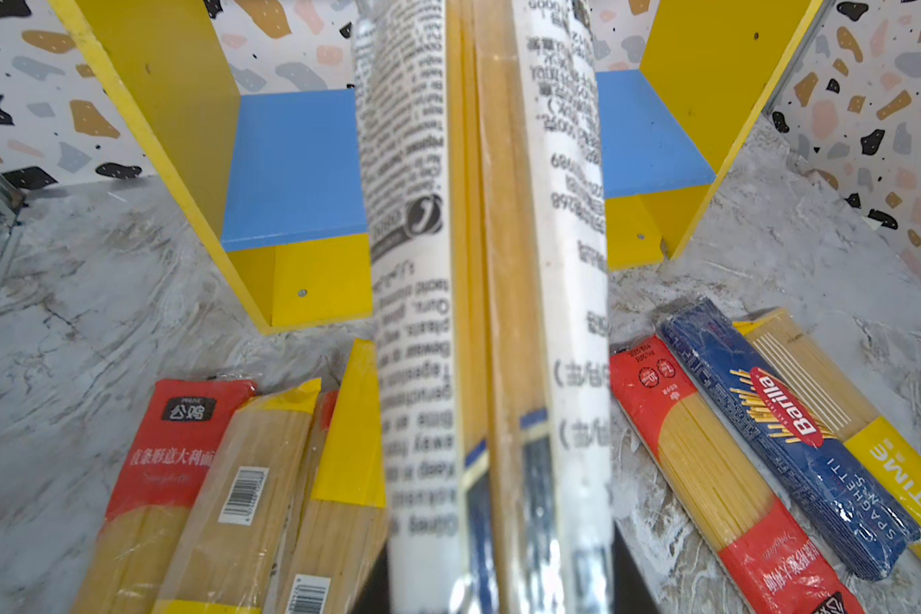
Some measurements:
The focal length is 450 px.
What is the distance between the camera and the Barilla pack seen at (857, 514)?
39.8 cm
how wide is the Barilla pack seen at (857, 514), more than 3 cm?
yes
